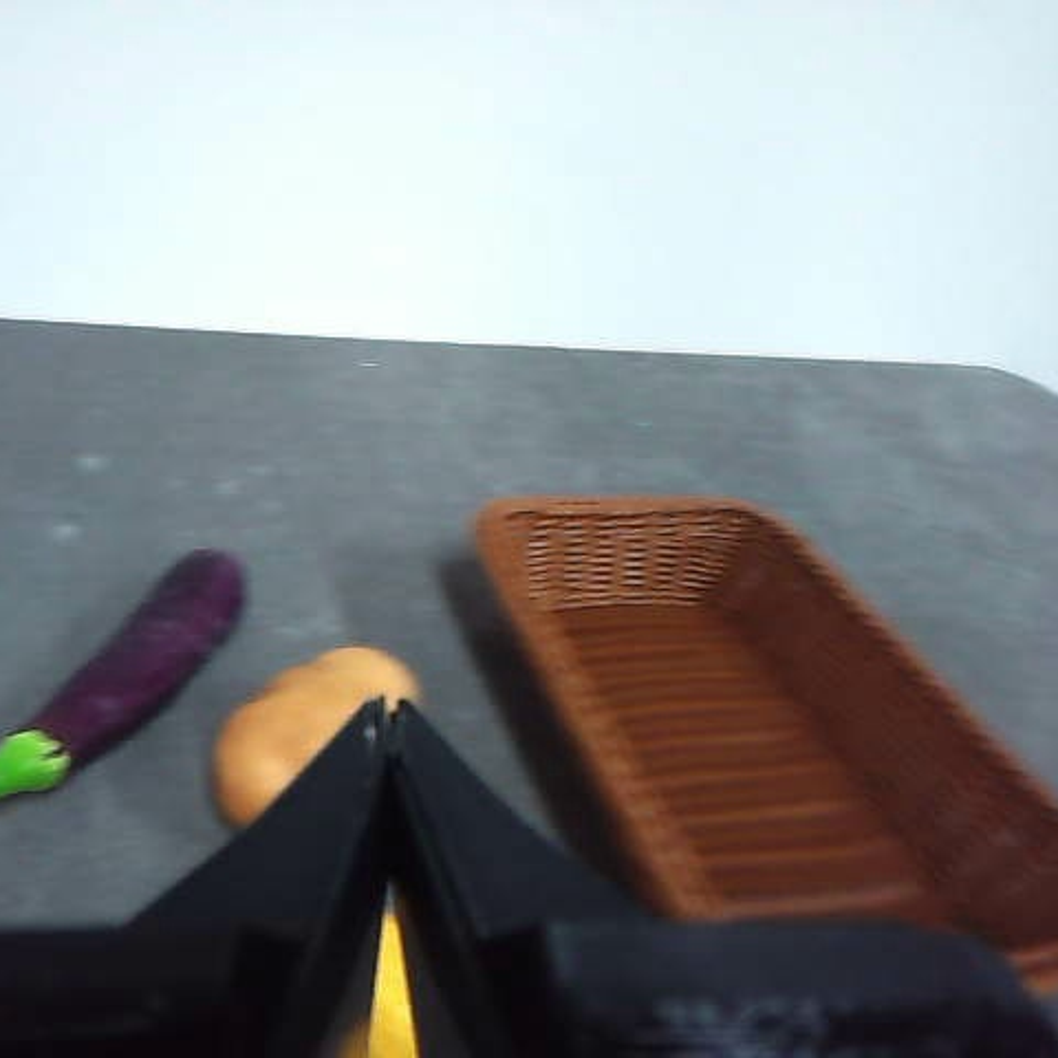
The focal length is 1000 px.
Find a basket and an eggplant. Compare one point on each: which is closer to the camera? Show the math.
Basket: pixel (783, 765), depth: about 49.1 cm
Eggplant: pixel (162, 644), depth: about 43.7 cm
Depths: 43.7 < 49.1
Answer: eggplant
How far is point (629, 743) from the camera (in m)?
0.48
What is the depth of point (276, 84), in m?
0.69
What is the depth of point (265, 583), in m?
0.54
